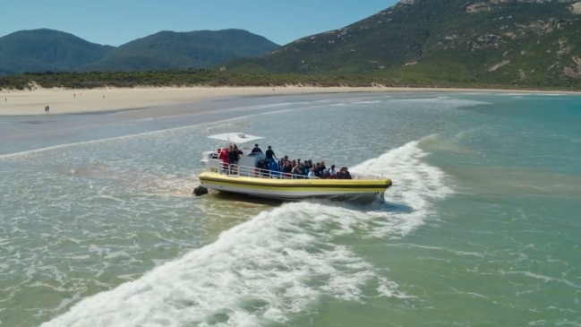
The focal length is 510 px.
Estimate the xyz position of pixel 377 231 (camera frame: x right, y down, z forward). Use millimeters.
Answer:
(2629, 2060, 15562)

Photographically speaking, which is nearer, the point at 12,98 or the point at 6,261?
the point at 6,261

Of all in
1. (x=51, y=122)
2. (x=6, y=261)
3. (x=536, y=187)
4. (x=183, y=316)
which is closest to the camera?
(x=183, y=316)

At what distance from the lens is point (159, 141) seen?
33.0 m

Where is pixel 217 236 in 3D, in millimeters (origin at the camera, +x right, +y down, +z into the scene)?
(-2132, 2132, 14930)

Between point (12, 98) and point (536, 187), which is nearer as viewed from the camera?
point (536, 187)

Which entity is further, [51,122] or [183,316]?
[51,122]

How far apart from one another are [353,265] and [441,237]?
358 centimetres

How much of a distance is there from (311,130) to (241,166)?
20529 millimetres

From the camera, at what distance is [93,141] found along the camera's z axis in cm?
3250

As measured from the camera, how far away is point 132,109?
55.2 metres

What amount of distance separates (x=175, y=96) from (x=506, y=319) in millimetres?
67773

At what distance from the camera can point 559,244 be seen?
1459 cm

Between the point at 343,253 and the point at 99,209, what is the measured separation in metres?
8.91

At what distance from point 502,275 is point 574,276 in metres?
1.79

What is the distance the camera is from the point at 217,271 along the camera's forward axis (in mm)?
12320

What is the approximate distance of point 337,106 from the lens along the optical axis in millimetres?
66125

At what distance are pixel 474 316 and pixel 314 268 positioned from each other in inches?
153

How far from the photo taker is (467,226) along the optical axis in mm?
16109

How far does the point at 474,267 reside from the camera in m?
12.9

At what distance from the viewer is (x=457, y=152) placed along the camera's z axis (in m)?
30.4

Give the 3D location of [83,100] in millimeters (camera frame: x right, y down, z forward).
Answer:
(-24958, -7563, 62031)

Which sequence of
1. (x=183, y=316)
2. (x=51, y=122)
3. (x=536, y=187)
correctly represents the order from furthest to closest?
(x=51, y=122)
(x=536, y=187)
(x=183, y=316)
